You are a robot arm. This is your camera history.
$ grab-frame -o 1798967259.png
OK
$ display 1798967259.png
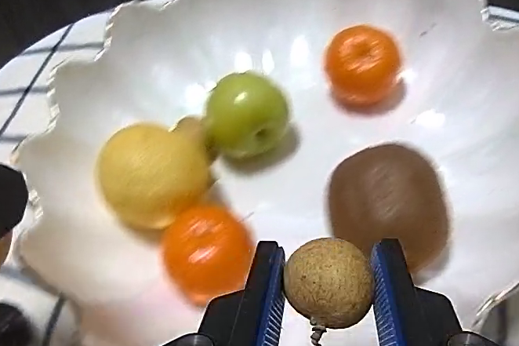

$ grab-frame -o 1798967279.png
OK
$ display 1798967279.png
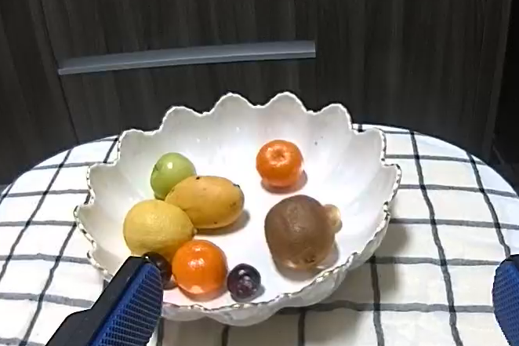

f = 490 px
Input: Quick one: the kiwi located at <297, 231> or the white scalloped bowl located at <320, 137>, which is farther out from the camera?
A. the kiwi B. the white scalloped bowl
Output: B.
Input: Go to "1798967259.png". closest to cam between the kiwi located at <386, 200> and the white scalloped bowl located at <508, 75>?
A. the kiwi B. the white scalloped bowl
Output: A.
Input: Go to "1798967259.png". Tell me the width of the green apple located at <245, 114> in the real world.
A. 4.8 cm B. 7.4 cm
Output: A.
